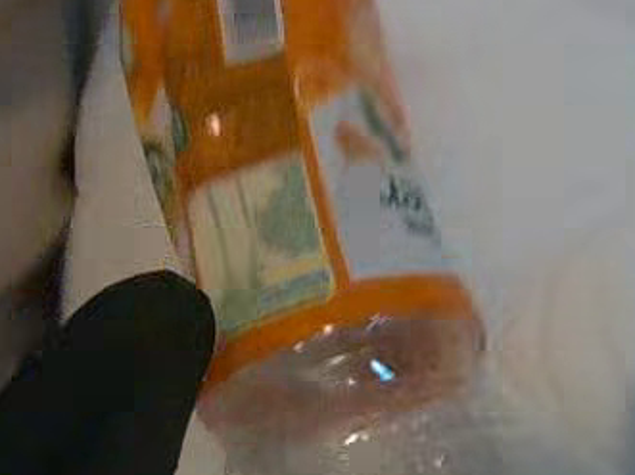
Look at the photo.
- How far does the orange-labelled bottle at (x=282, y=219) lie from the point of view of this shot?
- 127 mm
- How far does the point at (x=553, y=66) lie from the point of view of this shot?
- 185 mm
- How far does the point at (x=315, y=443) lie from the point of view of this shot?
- 131 mm
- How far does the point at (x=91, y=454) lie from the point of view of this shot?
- 71 mm
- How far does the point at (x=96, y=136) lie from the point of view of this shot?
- 225 mm
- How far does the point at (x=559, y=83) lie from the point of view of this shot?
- 183 mm
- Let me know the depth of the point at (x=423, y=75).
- 195 mm
